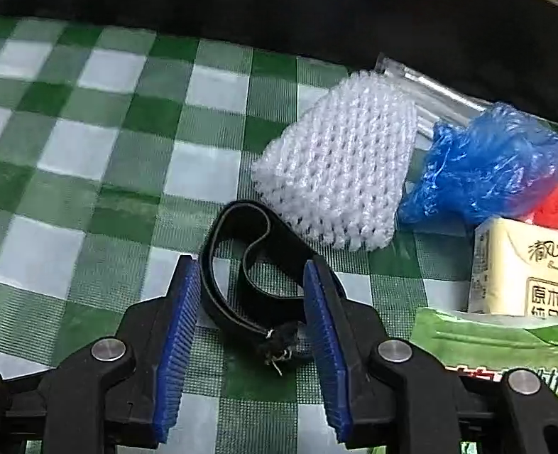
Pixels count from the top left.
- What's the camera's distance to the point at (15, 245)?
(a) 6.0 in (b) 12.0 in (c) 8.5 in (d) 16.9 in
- a
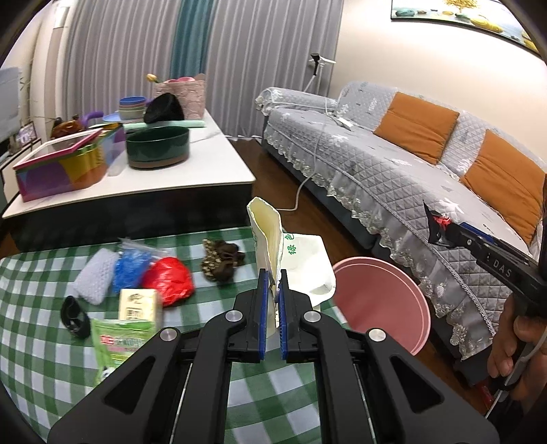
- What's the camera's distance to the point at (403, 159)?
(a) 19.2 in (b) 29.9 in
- b
